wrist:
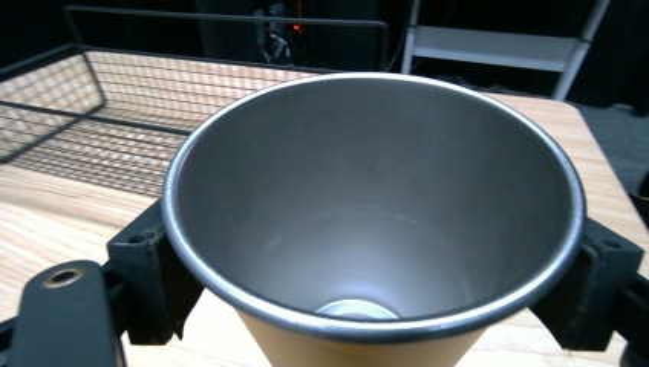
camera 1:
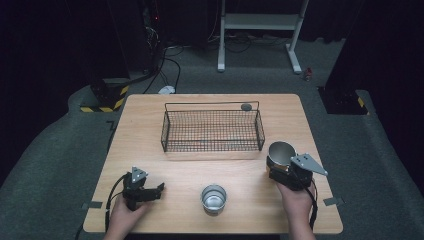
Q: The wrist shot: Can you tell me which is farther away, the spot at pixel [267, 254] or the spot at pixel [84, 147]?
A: The spot at pixel [84, 147].
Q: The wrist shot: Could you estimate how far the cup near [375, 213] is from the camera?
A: About 12.4 cm.
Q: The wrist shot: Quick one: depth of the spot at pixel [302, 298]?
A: About 13.1 cm.
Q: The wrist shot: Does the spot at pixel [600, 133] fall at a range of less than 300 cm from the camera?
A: Yes.
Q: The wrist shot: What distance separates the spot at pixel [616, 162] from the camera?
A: About 134.5 cm.
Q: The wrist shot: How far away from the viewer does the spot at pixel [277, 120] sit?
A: About 9.6 cm.
